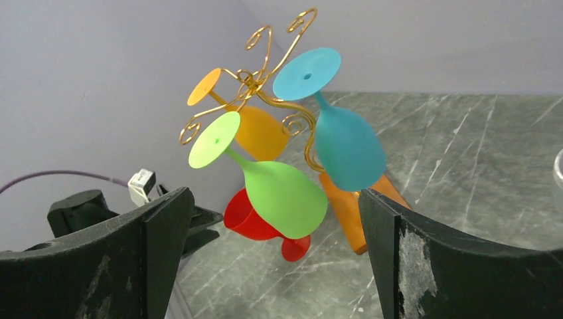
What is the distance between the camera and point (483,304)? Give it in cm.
That's 6 cm.

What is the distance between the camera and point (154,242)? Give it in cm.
That's 11 cm.

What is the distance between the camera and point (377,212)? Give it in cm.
That's 12 cm.

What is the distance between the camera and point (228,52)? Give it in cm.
That's 80 cm.

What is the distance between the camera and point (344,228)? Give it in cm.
That's 53 cm.

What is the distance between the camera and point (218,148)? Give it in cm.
That's 29 cm.

